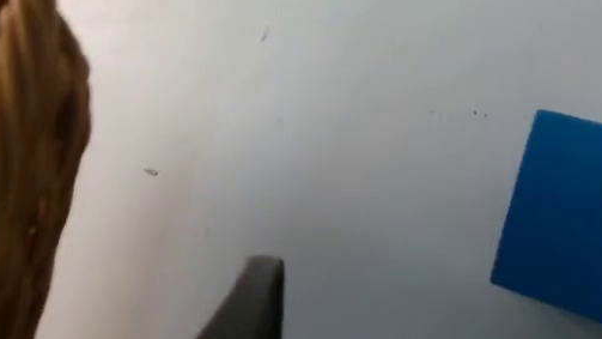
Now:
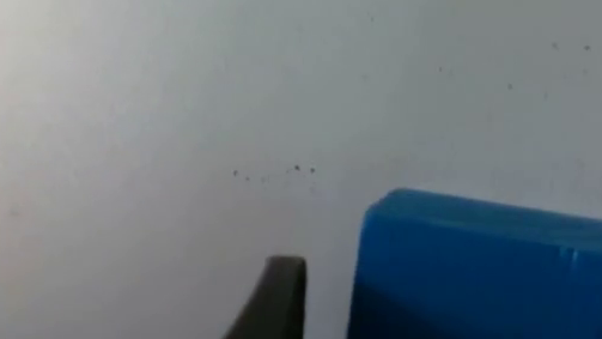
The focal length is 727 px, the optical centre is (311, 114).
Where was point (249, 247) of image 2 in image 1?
[431, 159]
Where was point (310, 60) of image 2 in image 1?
[491, 44]
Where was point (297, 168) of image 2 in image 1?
[475, 113]
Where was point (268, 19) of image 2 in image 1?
[466, 16]
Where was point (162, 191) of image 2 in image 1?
[377, 117]
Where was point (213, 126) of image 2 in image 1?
[418, 80]
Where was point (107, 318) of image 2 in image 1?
[327, 194]
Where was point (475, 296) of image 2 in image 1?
[594, 159]
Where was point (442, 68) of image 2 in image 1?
[581, 59]
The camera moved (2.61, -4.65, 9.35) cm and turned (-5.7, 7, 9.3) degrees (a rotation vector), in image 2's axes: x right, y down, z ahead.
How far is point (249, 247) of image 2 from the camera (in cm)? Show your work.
Same point in image 1: (431, 159)
Lens distortion: small
Without the rotation = (431, 159) rotated by (5.7, -7, -9.3) degrees = (341, 74)
Shift in y = 74 - 247 = -173 px
Pixels from centre = 74 - 114 = -40 px
Depth = (focal length · move down - pixels from centre · move ahead) / shift = (727 · (-4.65) - (-40) · 9.35) / (-173) = (-3380.55 - (-374)) / (-173) = -3006.55 / (-173) = 17.4 cm
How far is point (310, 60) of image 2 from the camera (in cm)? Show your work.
Same point in image 1: (491, 44)
Lens distortion: small
Without the rotation = (491, 44) rotated by (5.7, -7, -9.3) degrees = (382, -48)
Shift in y = -48 - 60 = -108 px
Pixels from centre = -48 - 114 = -162 px
Depth = (focal length · move down - pixels from centre · move ahead) / shift = (727 · (-4.65) - (-162) · 9.35) / (-108) = (-3380.55 - (-1514.7)) / (-108) = -1865.85 / (-108) = 17.3 cm
